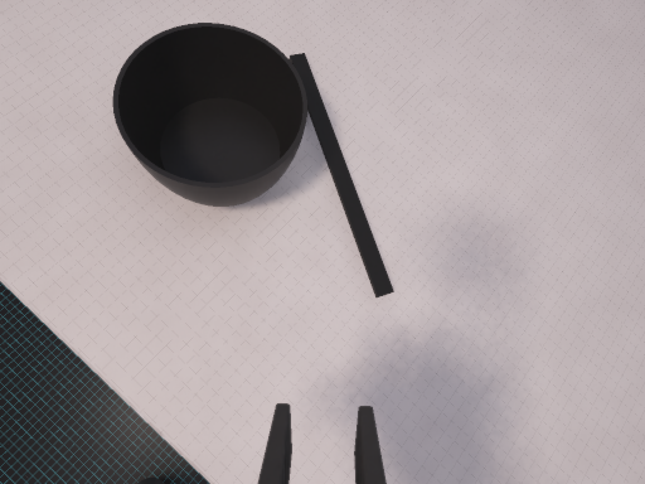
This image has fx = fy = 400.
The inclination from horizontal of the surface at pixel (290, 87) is 86 degrees.
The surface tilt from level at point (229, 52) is 84 degrees.
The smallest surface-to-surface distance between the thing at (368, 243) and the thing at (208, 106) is 2.5 centimeters.
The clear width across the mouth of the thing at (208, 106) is 10.1 centimeters.
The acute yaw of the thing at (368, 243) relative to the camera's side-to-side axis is 71 degrees.
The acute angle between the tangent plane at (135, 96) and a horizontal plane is 84 degrees.
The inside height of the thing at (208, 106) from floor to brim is 5.6 centimeters.
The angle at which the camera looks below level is 72 degrees.
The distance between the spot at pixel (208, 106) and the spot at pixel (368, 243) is 15.1 centimeters.
